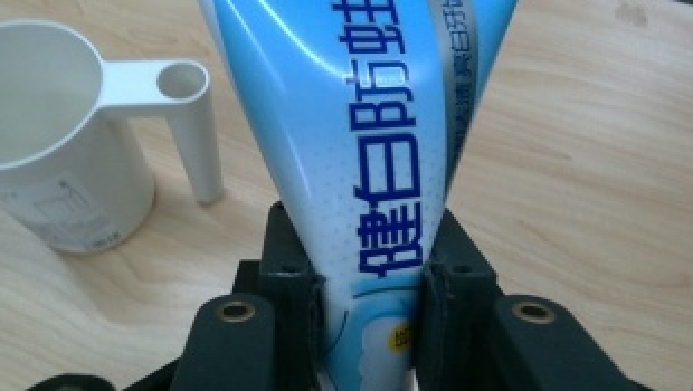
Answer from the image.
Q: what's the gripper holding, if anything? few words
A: a blue toothpaste tube
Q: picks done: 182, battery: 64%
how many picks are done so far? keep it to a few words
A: 182 picks
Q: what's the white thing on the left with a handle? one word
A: cup
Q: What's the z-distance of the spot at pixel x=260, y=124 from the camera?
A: 76 mm.
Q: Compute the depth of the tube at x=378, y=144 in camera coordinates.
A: 74 mm.
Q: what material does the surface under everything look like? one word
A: wood
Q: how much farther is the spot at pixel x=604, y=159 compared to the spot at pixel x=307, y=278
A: 247 mm.
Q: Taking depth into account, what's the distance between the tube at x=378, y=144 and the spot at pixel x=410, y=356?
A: 39 mm.
